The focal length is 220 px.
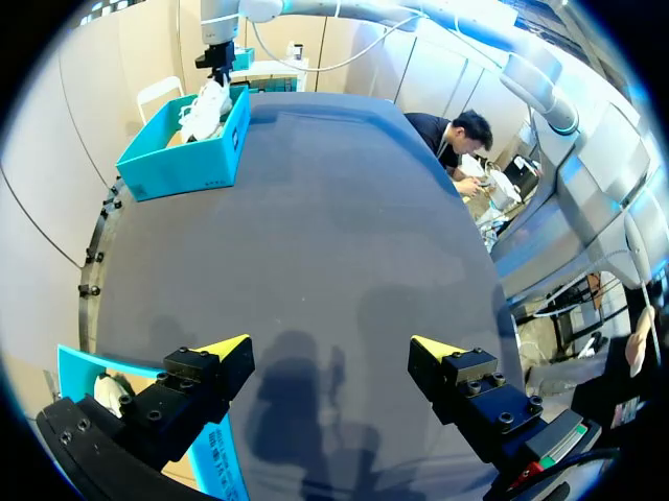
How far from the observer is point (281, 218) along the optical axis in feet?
1.46

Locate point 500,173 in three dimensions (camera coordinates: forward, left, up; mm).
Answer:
(1872, -1930, 942)

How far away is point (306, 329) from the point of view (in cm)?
34.6

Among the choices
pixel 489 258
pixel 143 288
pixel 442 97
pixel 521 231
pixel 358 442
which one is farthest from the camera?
pixel 442 97

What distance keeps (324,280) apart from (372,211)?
8.02 inches

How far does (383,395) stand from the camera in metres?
0.31

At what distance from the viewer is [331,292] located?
38.4 cm

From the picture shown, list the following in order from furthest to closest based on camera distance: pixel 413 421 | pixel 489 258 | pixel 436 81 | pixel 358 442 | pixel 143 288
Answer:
pixel 436 81 → pixel 489 258 → pixel 143 288 → pixel 413 421 → pixel 358 442

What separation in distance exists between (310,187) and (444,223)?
1.140 feet

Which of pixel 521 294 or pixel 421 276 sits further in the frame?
pixel 521 294

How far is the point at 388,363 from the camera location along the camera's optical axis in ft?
1.10

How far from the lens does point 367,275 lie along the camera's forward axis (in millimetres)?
411

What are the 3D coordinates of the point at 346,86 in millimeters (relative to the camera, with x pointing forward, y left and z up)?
(1718, -140, 1683)

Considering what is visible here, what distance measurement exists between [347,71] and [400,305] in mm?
2220

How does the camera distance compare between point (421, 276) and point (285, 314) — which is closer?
point (285, 314)

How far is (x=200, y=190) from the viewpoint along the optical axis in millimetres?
452

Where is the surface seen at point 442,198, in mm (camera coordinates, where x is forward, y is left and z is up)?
(560, -314, 162)

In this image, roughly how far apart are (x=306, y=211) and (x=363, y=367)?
0.33m

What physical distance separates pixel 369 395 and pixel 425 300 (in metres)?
0.21

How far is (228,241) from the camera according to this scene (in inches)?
15.79

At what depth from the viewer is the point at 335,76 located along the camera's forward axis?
1649 mm

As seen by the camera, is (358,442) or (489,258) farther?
(489,258)

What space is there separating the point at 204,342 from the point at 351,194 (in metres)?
0.44
